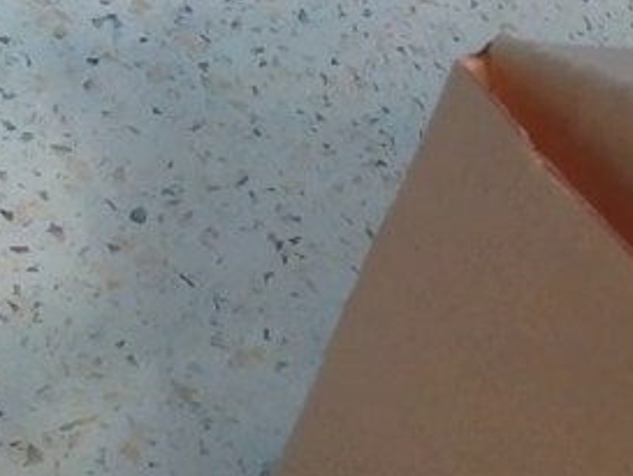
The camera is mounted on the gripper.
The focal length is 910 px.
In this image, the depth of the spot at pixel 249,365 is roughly 0.162 m.
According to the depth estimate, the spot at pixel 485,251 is 0.077 m from the camera.
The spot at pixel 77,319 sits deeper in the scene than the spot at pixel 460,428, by 0.070 m.
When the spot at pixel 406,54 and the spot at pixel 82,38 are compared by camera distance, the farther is the spot at pixel 406,54.
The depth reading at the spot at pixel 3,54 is 0.170 m.
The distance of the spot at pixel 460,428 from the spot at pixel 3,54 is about 0.124 m.
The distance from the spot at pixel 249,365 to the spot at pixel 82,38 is 0.072 m.
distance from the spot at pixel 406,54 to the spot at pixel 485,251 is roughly 0.155 m
